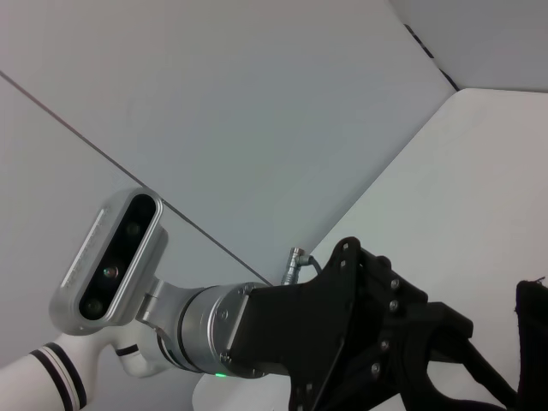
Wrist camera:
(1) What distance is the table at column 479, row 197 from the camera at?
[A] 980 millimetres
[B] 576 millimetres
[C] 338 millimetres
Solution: [B] 576 millimetres
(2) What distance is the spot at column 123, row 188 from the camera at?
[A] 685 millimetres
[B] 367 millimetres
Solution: [A] 685 millimetres
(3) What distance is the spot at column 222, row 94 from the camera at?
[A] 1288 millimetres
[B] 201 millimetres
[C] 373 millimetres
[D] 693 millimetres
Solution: [D] 693 millimetres
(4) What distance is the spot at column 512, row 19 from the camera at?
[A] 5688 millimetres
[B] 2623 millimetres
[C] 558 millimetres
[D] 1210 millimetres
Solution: [C] 558 millimetres
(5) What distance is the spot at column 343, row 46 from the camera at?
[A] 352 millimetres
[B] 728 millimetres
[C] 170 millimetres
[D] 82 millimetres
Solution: [B] 728 millimetres
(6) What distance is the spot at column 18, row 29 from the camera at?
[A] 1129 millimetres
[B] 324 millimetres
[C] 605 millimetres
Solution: [C] 605 millimetres
